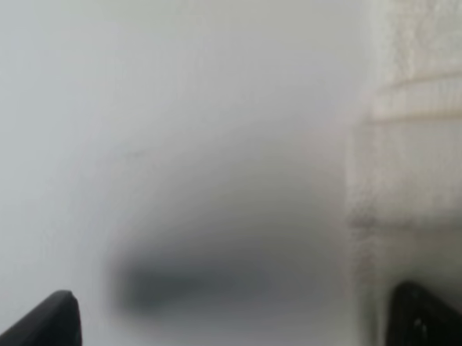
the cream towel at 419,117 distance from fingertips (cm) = 6.5
